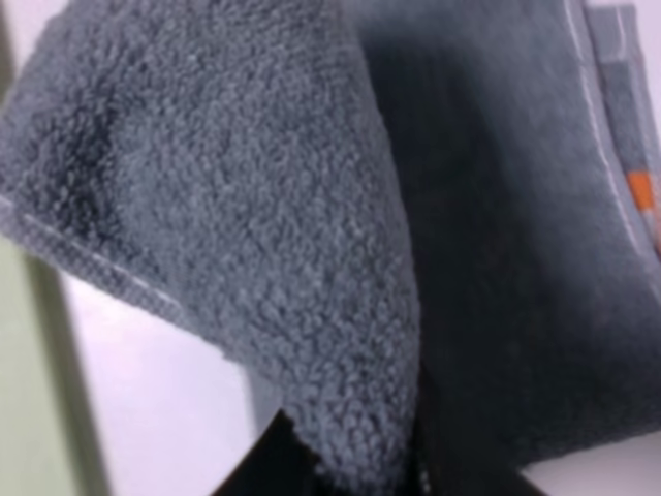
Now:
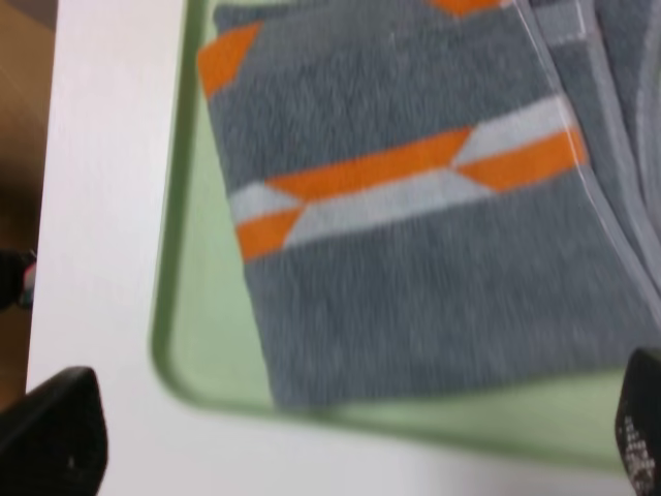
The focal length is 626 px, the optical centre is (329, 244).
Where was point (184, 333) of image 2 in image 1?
out of view
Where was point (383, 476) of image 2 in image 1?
out of view
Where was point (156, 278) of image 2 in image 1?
out of view
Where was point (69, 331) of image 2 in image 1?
out of view
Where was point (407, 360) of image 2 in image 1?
out of view
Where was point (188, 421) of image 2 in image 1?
out of view
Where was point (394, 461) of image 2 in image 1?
out of view
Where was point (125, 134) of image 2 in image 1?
out of view
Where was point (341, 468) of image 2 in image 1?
out of view
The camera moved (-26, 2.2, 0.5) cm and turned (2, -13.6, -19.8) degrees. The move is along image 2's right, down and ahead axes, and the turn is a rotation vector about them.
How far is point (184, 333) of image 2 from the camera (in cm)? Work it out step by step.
In image 1: out of view, so can't triangulate
Estimated depth: about 30.0 cm
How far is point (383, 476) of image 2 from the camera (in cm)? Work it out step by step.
In image 1: out of view, so can't triangulate
Estimated depth: about 26.4 cm
